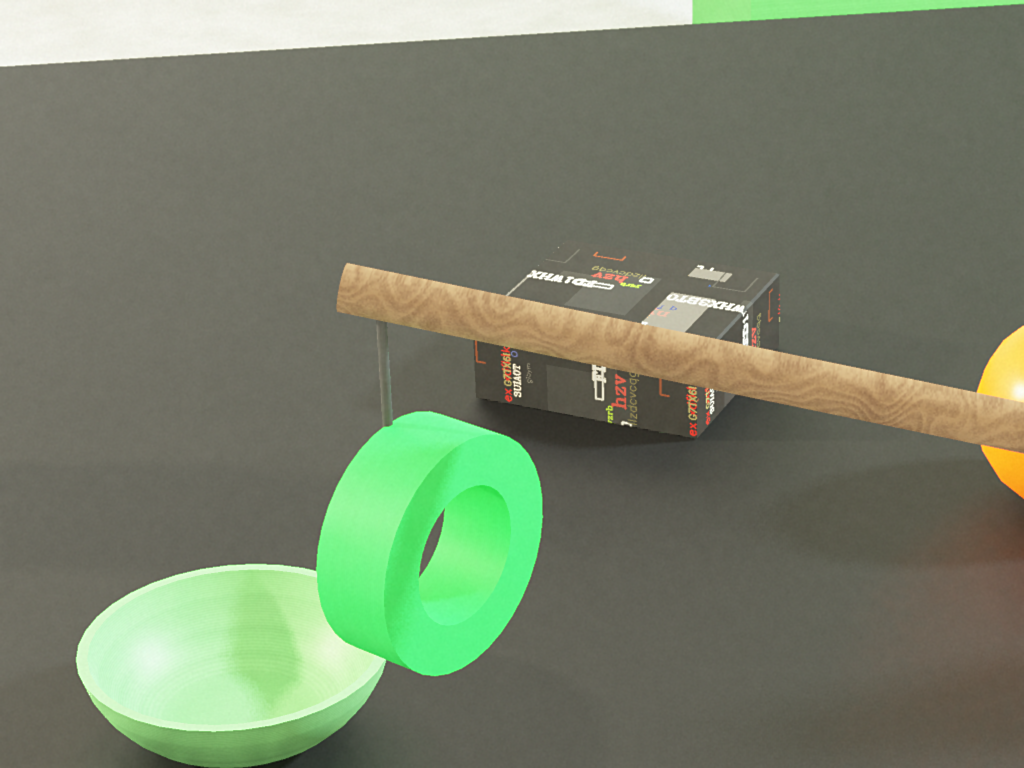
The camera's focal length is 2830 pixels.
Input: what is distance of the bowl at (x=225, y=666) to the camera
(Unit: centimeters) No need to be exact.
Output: 82
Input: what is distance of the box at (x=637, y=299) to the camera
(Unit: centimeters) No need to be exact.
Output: 98
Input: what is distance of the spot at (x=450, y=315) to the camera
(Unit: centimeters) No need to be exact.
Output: 59
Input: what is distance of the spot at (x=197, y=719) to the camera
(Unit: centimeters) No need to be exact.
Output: 80
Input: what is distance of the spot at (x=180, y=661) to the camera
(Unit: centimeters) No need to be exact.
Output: 82
